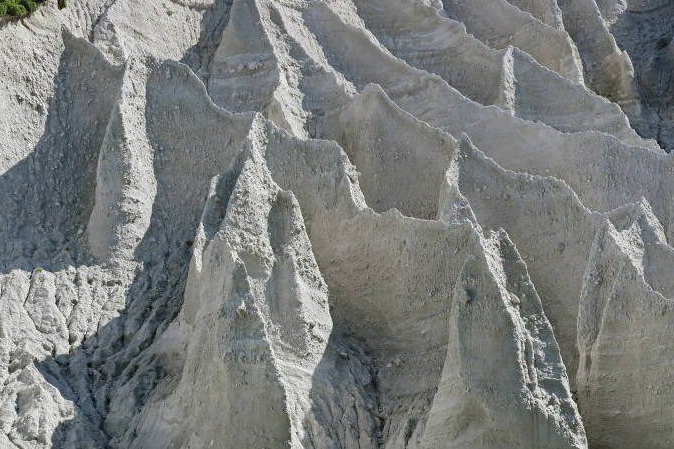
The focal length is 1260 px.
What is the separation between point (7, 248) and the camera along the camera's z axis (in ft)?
97.5

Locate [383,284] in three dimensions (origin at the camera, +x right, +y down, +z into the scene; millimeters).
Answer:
(1053, 1358, 28357)

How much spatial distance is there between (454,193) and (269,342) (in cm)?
709

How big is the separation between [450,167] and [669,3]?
78.2 feet

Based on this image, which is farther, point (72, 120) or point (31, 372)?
point (72, 120)

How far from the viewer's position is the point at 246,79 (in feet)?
123

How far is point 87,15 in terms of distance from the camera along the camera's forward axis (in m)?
38.9

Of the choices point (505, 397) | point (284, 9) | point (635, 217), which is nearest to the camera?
point (505, 397)

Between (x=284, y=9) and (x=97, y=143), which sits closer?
(x=97, y=143)

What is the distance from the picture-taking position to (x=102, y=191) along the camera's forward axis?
102 ft

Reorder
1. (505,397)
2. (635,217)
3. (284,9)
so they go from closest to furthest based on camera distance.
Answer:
1. (505,397)
2. (635,217)
3. (284,9)

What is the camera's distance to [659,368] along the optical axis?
26114mm

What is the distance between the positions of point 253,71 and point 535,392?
16341 mm

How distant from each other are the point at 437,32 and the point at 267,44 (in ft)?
21.0

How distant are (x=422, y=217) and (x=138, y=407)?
31.9 ft

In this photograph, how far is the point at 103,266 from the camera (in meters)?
29.8

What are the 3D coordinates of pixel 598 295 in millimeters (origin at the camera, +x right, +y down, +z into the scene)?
(5789, 1569, 27620)

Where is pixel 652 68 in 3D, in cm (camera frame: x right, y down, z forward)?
(1170, -578, 4664)

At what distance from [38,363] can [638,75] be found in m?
27.6

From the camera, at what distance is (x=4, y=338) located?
88.1ft

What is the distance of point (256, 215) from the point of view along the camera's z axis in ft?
89.8

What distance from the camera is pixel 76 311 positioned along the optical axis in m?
28.6

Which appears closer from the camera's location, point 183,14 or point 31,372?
point 31,372
